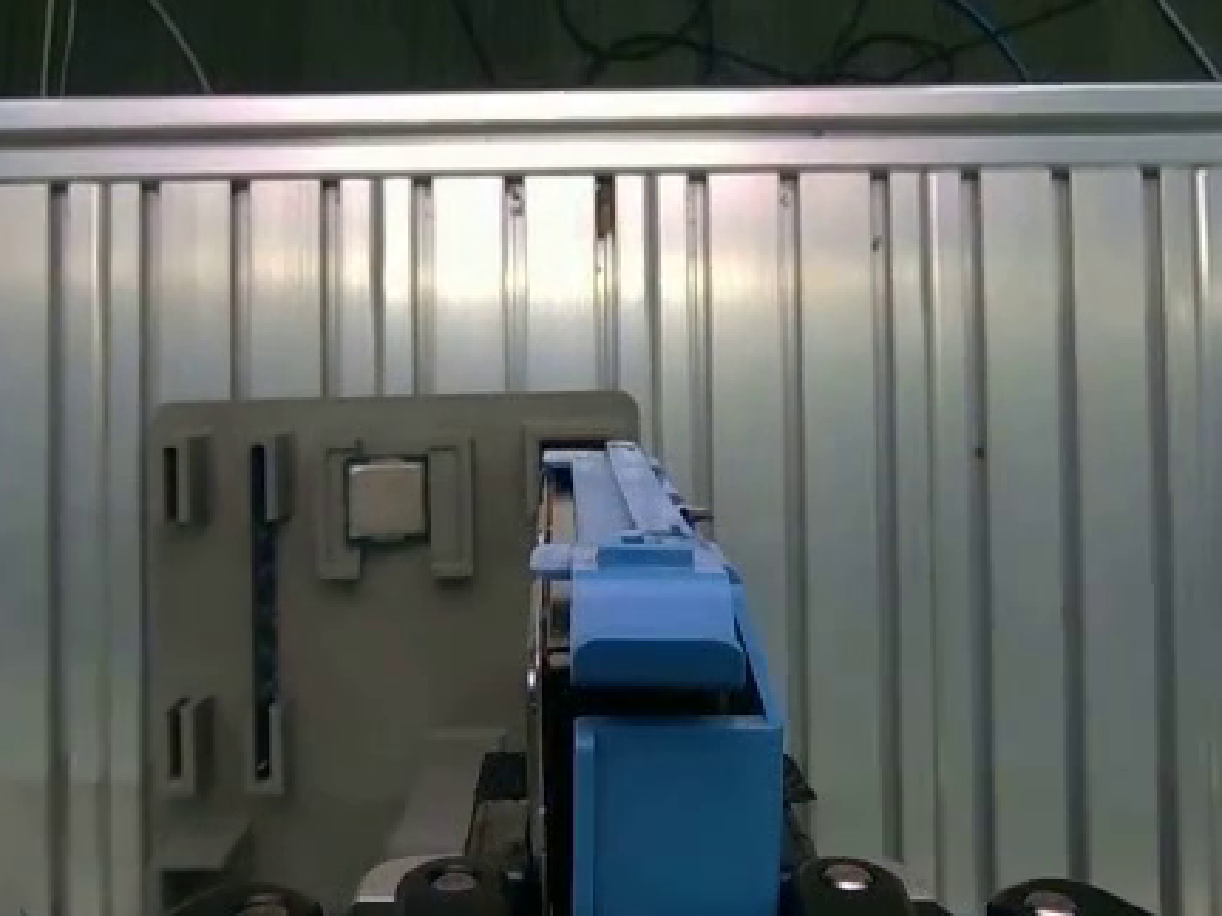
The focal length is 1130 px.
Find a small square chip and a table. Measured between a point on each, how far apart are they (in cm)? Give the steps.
Small square chip: pixel (387, 500), depth ≈ 46.9 cm
Table: pixel (1075, 531), depth ≈ 48.7 cm
Offset in the image plane ≈ 29.7 cm
Depth offset = 48.7 - 46.9 = 1.8 cm
Total distance = √(offset in the image plane² + depth offset²) = √(29.7² + 1.8²) = 29.8 cm
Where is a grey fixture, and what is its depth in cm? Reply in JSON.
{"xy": [296, 656], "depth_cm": 47.6}
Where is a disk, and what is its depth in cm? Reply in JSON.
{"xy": [650, 767], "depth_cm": 10.9}
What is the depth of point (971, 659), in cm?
48.5
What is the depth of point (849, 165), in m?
0.493
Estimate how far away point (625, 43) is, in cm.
134.1
